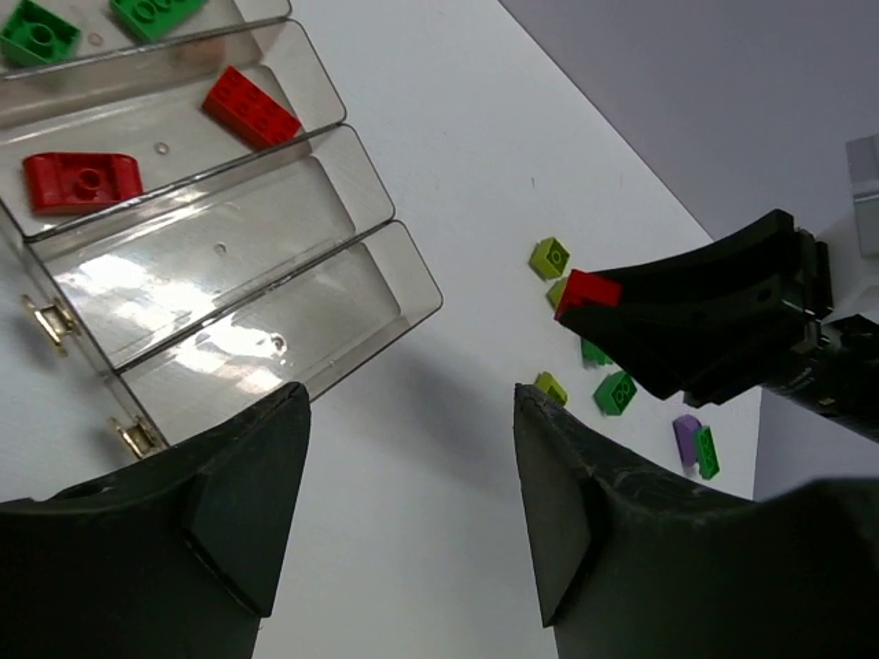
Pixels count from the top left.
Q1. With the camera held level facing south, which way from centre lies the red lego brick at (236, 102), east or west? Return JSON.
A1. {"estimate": "east"}

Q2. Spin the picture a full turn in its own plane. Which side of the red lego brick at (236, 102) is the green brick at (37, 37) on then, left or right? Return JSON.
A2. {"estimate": "left"}

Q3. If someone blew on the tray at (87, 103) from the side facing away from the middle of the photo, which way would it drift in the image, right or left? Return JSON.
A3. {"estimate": "right"}

